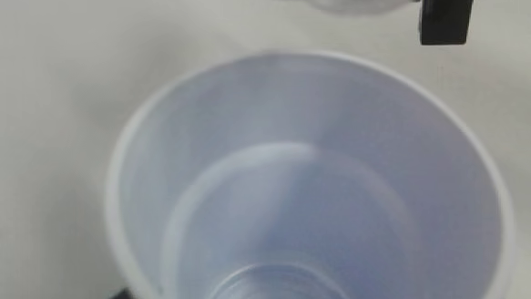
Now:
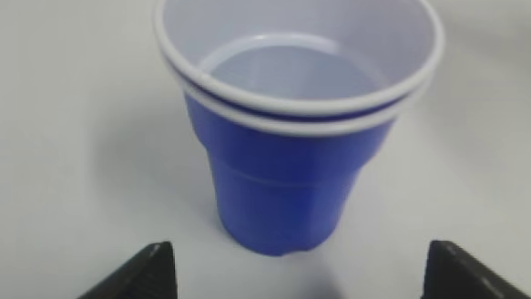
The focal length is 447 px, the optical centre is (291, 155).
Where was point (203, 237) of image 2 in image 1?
out of view
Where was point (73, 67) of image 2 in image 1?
out of view
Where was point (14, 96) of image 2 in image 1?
out of view
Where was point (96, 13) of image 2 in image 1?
out of view
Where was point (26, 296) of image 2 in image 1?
out of view
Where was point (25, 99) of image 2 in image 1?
out of view
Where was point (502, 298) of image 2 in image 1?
on the gripper
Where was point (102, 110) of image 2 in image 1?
out of view
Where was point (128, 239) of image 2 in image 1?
out of view
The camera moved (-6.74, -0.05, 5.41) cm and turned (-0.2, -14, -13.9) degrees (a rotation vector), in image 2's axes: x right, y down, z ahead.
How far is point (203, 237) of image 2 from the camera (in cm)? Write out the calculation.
Match in image 1: out of view, so can't triangulate
Depth by eye ≈ 17.0 cm
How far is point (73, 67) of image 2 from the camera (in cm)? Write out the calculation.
Match in image 1: out of view, so can't triangulate
Depth by eye ≈ 23.0 cm
